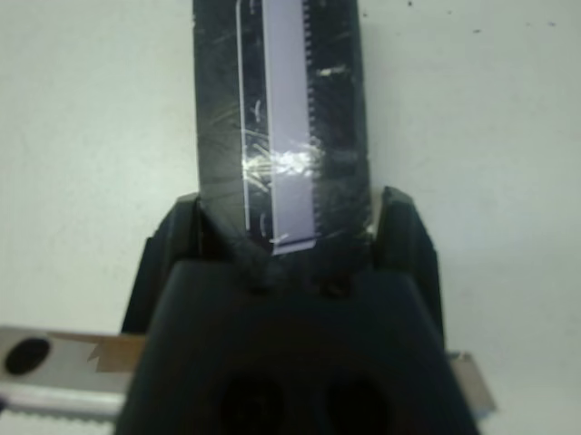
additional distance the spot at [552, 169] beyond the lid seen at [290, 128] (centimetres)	3.4
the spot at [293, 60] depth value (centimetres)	8.6
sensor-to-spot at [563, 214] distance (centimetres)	11.8
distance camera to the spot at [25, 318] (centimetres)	12.2
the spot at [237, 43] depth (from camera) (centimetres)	8.8
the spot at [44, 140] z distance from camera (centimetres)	12.7
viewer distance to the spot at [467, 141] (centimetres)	12.1
